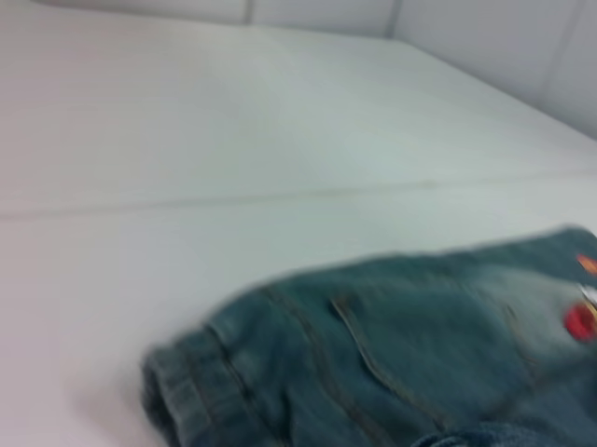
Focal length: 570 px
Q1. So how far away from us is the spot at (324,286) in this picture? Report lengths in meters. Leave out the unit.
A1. 0.336

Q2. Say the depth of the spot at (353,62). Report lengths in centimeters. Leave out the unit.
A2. 101.1

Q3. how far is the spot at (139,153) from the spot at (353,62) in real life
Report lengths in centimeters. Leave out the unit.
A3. 59.8

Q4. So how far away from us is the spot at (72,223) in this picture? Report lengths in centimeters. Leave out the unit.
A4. 39.8

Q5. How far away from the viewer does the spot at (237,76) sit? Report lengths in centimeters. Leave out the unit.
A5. 78.0

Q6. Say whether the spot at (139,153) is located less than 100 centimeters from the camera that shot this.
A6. yes

